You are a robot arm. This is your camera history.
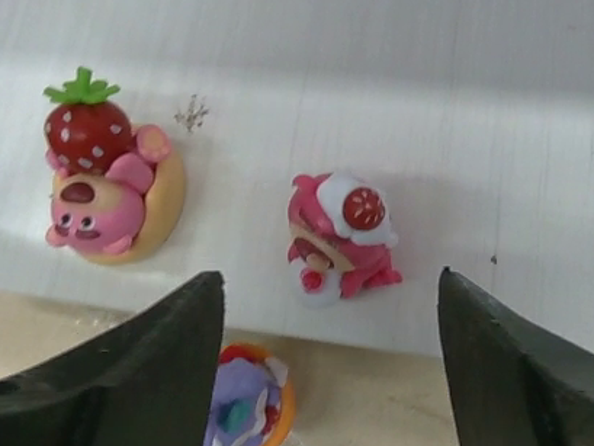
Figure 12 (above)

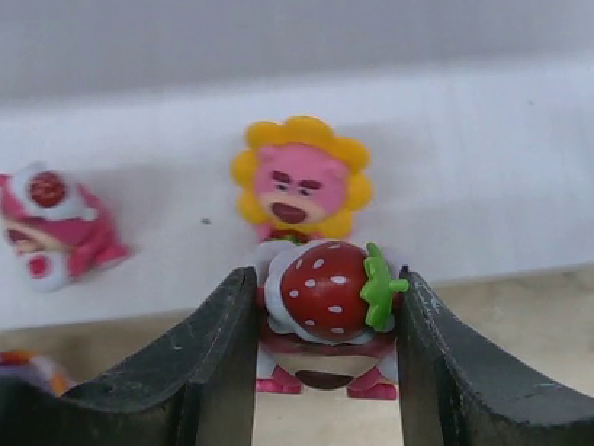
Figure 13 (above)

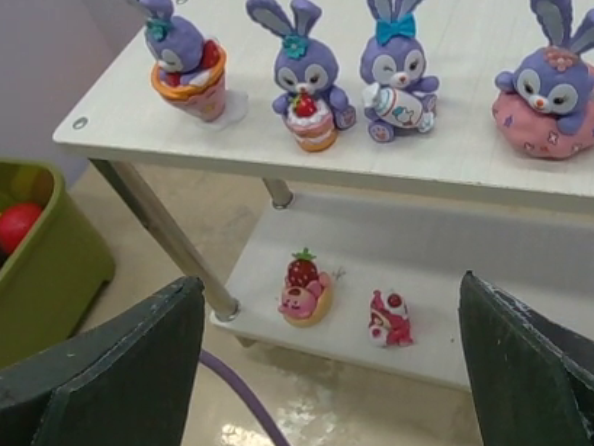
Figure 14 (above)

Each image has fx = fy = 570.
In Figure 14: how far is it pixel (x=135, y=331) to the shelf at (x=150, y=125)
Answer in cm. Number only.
32.6
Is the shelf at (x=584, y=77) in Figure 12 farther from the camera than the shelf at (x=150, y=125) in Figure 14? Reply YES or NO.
NO
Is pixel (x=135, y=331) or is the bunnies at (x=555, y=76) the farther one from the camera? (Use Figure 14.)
bunnies at (x=555, y=76)
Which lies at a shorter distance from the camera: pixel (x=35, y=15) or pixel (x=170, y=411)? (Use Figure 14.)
pixel (x=170, y=411)
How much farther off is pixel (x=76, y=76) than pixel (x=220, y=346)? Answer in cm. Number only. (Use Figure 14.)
31.6
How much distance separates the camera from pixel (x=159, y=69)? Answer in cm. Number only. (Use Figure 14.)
35.8
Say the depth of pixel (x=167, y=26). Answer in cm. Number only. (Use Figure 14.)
32.6
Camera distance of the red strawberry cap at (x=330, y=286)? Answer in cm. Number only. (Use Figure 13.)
12.7
